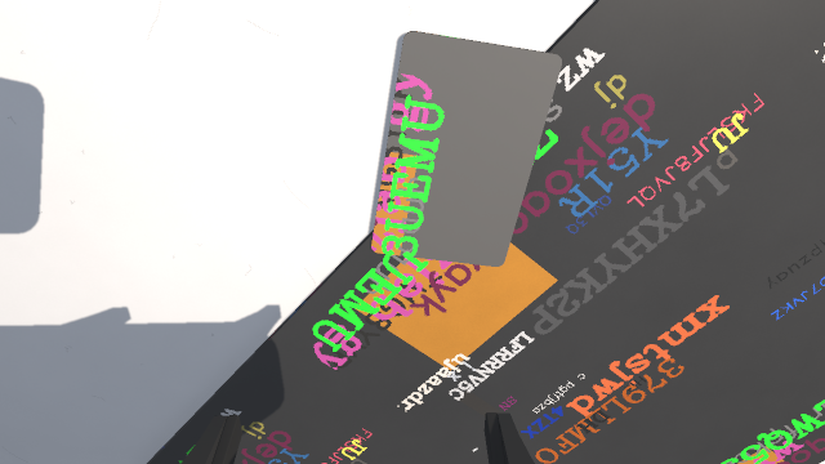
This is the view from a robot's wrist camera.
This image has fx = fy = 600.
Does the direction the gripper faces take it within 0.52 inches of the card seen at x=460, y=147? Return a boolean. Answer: false
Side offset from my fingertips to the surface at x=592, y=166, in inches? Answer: Around 3.1 inches right.
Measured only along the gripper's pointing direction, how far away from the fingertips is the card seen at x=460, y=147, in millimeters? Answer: Roughly 112 millimeters.
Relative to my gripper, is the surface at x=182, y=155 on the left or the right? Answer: Left, as far as I can tell.
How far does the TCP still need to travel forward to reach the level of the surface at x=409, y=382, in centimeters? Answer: The surface at x=409, y=382 is 11.3 centimeters ahead.
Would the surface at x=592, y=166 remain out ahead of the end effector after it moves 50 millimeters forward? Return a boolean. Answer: true
